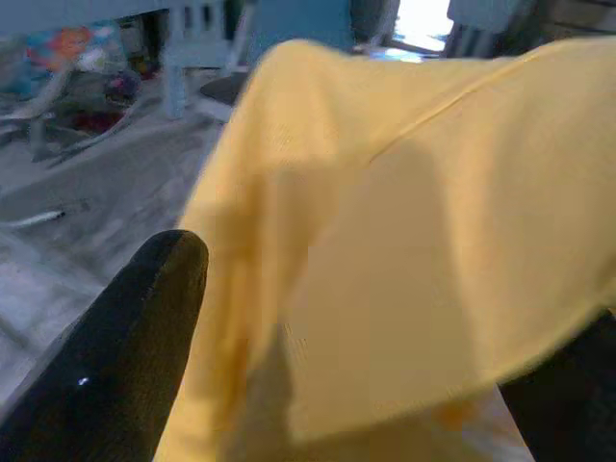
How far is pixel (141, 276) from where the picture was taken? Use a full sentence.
The camera is separated from pixel (141, 276) by 7 cm.
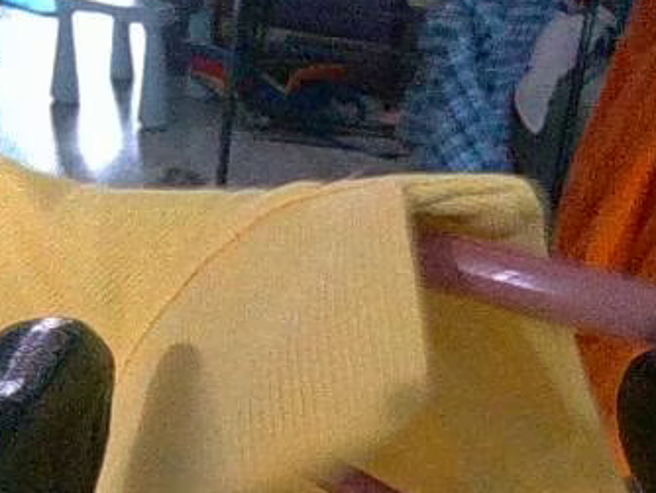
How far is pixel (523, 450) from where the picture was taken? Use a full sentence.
The camera is separated from pixel (523, 450) by 13 cm.
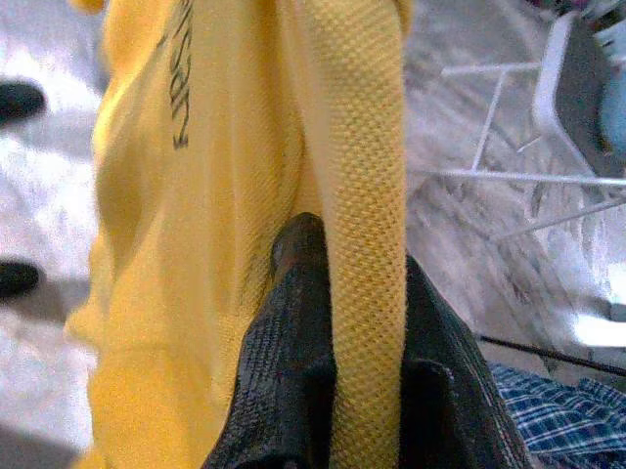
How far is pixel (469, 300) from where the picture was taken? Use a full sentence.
The camera is separated from pixel (469, 300) by 114 cm.
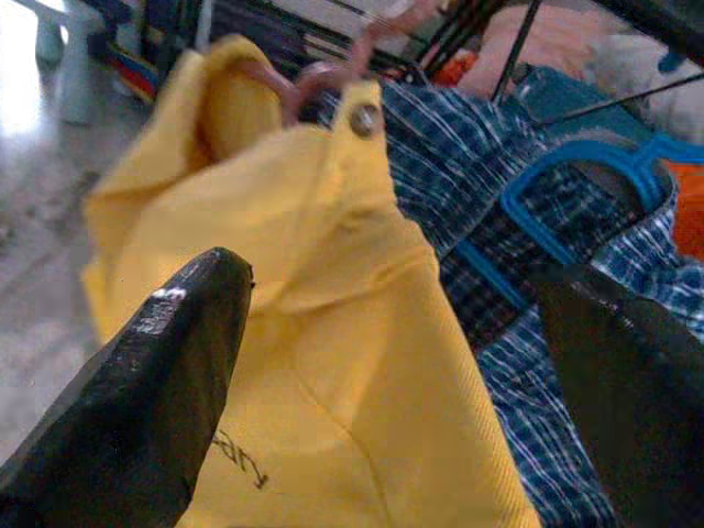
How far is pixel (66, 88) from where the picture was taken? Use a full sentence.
The camera is separated from pixel (66, 88) by 105 cm.
